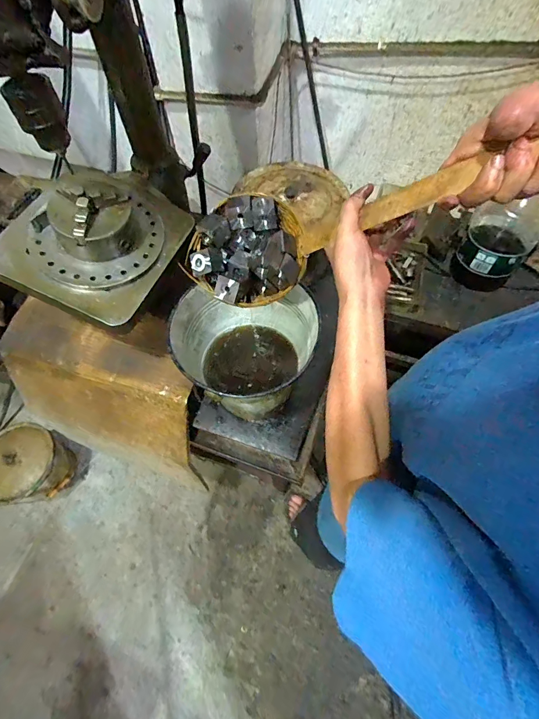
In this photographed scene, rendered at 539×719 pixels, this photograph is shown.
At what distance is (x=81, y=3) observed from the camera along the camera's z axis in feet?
1.057

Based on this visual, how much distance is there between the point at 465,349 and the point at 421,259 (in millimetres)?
929

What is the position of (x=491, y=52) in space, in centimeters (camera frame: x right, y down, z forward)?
(61.0, -85.1, 98.3)

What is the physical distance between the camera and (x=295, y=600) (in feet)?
3.894

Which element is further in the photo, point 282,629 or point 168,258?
point 282,629

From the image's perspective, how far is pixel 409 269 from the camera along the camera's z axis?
1.159 m

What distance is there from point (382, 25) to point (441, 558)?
137.5cm

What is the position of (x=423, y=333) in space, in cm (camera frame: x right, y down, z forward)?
(48.9, -8.9, 117.0)

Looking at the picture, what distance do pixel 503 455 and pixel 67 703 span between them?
5.008ft

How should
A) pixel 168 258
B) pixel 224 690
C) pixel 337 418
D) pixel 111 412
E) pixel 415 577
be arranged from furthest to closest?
pixel 224 690 > pixel 111 412 > pixel 168 258 > pixel 337 418 > pixel 415 577

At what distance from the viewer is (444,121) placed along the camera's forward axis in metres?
1.177

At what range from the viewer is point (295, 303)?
0.652 metres

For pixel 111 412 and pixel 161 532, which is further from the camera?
pixel 161 532

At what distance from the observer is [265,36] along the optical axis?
1029mm

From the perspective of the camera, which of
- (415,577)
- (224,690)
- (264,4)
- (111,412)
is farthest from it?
(224,690)

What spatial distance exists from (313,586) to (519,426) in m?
1.198

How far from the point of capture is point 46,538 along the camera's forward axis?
4.116 feet

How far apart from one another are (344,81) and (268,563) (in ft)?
5.245

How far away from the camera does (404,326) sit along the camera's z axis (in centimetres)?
117.1

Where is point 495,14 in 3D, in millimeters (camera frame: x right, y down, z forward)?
(587, -901, 924)

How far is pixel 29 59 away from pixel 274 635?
1426 mm

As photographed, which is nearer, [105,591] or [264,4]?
[264,4]

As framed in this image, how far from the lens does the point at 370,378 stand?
0.364 m
